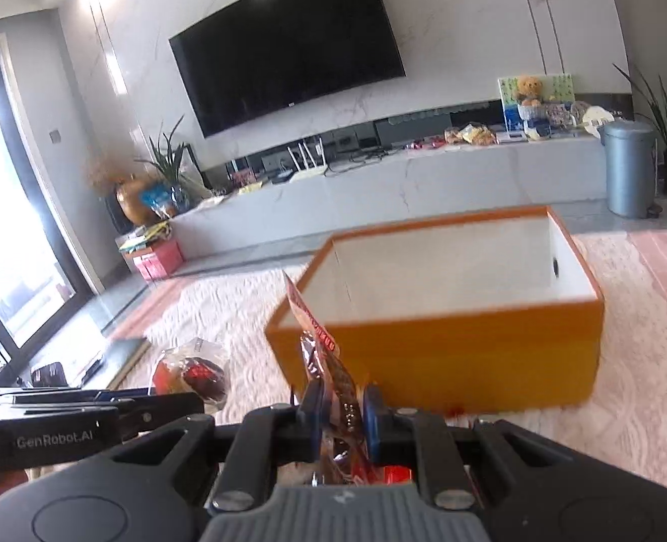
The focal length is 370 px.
Find the distance between point (122, 26) and the camera. Give it in feet. Format: JSON Answer: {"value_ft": 6.1}
Compute the depth of point (429, 132) in camera coordinates. Give it in feet. Format: JSON Answer: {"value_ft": 6.1}
If I drew a straight line from point (429, 132) to point (64, 429), how long would it be, in feet? Format: JSON Answer: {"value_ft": 6.6}
Point (201, 154) or point (64, 429): which one is farther away from the camera? Format: JSON Answer: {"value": "point (201, 154)"}
How far apart are point (122, 26) and point (245, 327) in real space, point to point, in feet? Format: JSON Answer: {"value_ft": 8.3}
Is the separation between point (245, 327) and the camera under 4 ft? Format: JSON Answer: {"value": true}
Which has the larger depth value, point (206, 37) or point (570, 365)? Format: JSON Answer: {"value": "point (206, 37)"}
